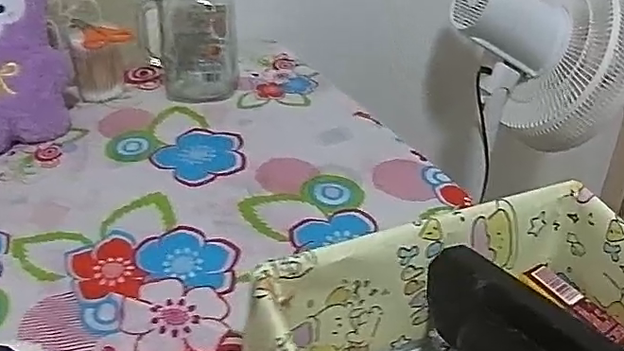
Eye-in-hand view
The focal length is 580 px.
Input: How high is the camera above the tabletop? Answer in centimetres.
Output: 26.9 cm.
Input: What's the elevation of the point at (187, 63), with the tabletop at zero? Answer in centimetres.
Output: 4.4 cm.
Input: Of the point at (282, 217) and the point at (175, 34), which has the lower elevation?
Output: The point at (282, 217).
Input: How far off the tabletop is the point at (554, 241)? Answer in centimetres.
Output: 6.4 cm.
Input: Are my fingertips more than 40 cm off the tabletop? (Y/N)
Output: N.
